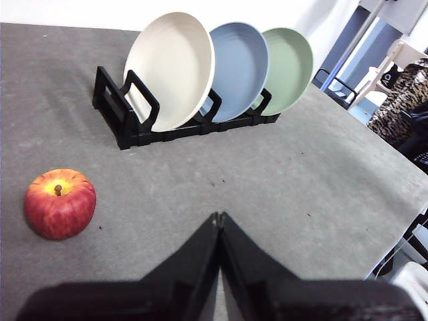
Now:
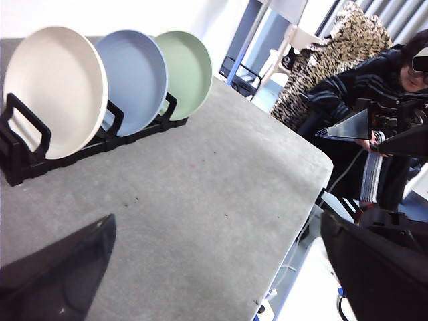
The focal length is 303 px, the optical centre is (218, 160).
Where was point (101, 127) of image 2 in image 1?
[199, 111]
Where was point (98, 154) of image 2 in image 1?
[193, 136]
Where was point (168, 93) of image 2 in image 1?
[264, 87]
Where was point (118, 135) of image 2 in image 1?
[212, 121]
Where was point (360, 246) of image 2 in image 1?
on the gripper
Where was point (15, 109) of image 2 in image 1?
[132, 84]
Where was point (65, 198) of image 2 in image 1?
[162, 168]
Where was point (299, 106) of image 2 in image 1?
[399, 126]
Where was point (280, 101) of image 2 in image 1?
[376, 118]
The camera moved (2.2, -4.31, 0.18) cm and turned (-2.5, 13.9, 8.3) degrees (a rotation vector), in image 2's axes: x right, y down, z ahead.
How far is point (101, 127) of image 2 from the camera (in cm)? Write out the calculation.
Same point in image 1: (199, 111)
Lens distortion: small
Without the rotation = (199, 111) rotated by (2.5, -13.9, -8.3) degrees = (114, 104)
Shift in y = 104 - 127 = -23 px
Pixels from centre = 104 - 160 = -56 px
Depth = (focal length * move down - pixels from centre * move ahead) / shift = (303 * (-4.31) - (-56) * 0.18) / (-23) = (-1305.93 - (-10.08)) / (-23) = -1295.85 / (-23) = 56.3 cm
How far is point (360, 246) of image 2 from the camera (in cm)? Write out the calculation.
Same point in image 1: it moves with the camera, so can't triangulate
Depth by eye ~ 10.2 cm
